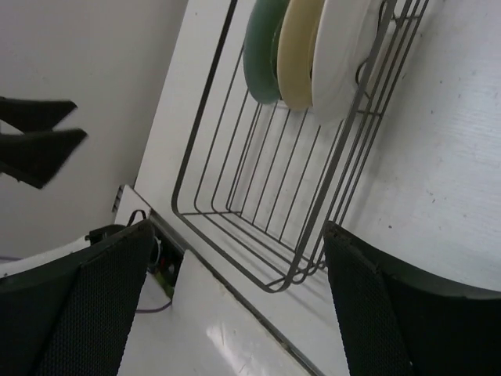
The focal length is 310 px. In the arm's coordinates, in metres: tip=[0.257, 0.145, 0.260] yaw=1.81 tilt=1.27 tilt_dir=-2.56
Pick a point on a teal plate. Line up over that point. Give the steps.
Teal plate: at (263, 60)
Where the gripper would land: (416, 248)
Offset right in the picture ≈ -0.106 m
Offset up in the picture ≈ 0.216 m
Picture right, in the arm's axes = (cos(yaw), sin(yaw)) = (cos(1.81), sin(1.81)) = (-0.237, 0.972)
Picture up, in the arm's axes = (-sin(yaw), cos(yaw)) = (-0.972, -0.237)
Move = offset right * picture right + offset up * picture up = -0.106 * (-0.237, 0.972) + 0.216 * (-0.972, -0.237) = (-0.185, -0.154) m
New position = tip + move = (0.257, 0.145) + (-0.185, -0.154) = (0.072, -0.009) m
Length of the move = sqrt((-0.185)^2 + (-0.154)^2) = 0.241 m
Lined up before the move (within 0.02 m)? 0.241 >= 0.02, so no
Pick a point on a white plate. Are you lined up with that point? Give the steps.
White plate: at (348, 21)
Where the gripper would land: (416, 248)
Offset right in the picture ≈ 0.019 m (as if seen from straight overhead; perspective puts the point's pixel left of the landing spot)
Offset up in the picture ≈ 0.168 m
Picture right, in the arm's axes = (cos(yaw), sin(yaw)) = (cos(1.81), sin(1.81)) = (-0.237, 0.972)
Picture up, in the arm's axes = (-sin(yaw), cos(yaw)) = (-0.972, -0.237)
Move = offset right * picture right + offset up * picture up = 0.019 * (-0.237, 0.972) + 0.168 * (-0.972, -0.237) = (-0.168, -0.021) m
New position = tip + move = (0.257, 0.145) + (-0.168, -0.021) = (0.089, 0.124) m
Length of the move = sqrt((-0.168)^2 + (-0.021)^2) = 0.169 m
Lined up (within 0.02 m)? 0.169 >= 0.02, so no
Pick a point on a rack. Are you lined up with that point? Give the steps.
Rack: at (258, 189)
Where the gripper would land: (416, 248)
Offset right in the picture ≈ -0.229 m
Offset up in the picture ≈ 0.101 m
Picture right, in the arm's axes = (cos(yaw), sin(yaw)) = (cos(1.81), sin(1.81)) = (-0.237, 0.972)
Picture up, in the arm's axes = (-sin(yaw), cos(yaw)) = (-0.972, -0.237)
Move = offset right * picture right + offset up * picture up = -0.229 * (-0.237, 0.972) + 0.101 * (-0.972, -0.237) = (-0.044, -0.247) m
New position = tip + move = (0.257, 0.145) + (-0.044, -0.247) = (0.213, -0.102) m
Length of the move = sqrt((-0.044)^2 + (-0.247)^2) = 0.251 m
Lined up (within 0.02 m)? 0.251 >= 0.02, so no
